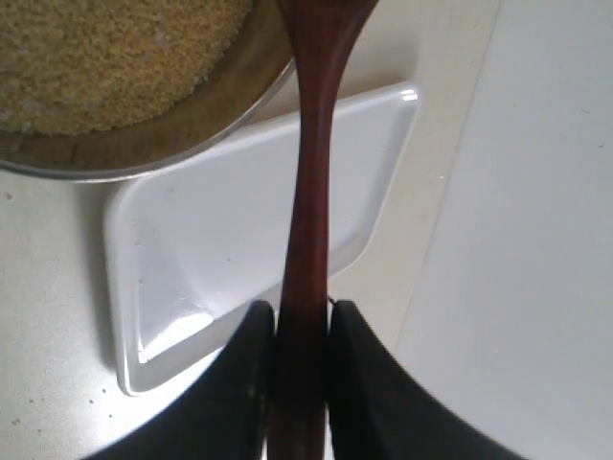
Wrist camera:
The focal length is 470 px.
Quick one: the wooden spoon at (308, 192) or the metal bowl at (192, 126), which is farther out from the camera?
the metal bowl

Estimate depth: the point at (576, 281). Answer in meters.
0.493 meters

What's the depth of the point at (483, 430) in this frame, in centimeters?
76.7 centimeters

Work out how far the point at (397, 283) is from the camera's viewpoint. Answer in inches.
26.2 inches

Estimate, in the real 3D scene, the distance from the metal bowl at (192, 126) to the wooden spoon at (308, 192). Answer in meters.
0.068 meters

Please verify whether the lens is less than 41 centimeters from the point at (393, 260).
nope

